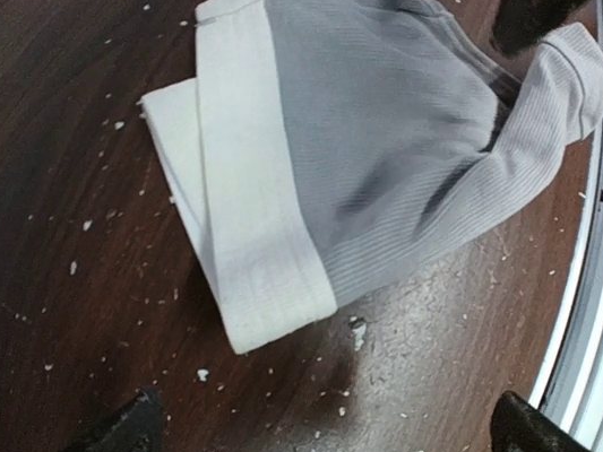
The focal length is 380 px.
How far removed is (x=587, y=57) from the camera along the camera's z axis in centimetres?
15.7

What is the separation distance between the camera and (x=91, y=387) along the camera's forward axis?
0.13 m

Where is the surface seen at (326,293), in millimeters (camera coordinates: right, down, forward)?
(8, 22, 120)

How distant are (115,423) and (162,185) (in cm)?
10.2

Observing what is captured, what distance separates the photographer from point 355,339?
0.502 feet

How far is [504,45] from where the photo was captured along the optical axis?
9.8cm

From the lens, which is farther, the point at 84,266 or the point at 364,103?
the point at 364,103

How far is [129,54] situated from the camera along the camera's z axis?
162 millimetres

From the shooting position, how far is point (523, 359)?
162mm

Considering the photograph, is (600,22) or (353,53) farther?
(600,22)

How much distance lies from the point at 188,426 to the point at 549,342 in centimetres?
18.2

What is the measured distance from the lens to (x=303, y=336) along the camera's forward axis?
0.494 feet

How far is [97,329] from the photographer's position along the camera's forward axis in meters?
0.14

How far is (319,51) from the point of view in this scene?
6.46 inches

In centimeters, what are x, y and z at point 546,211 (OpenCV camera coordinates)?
(13.6, -0.8, 18.1)

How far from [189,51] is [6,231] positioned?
0.398 feet

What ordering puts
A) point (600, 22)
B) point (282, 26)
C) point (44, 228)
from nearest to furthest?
point (44, 228) → point (282, 26) → point (600, 22)

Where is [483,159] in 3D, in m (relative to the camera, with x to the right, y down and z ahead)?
(0.079, -0.029, 0.150)

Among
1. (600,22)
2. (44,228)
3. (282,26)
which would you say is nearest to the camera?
(44,228)

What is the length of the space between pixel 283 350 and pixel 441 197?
0.09 m

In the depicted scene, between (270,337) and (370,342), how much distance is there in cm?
5.4

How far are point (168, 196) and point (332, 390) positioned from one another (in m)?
0.11

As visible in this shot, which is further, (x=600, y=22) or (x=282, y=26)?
(x=600, y=22)
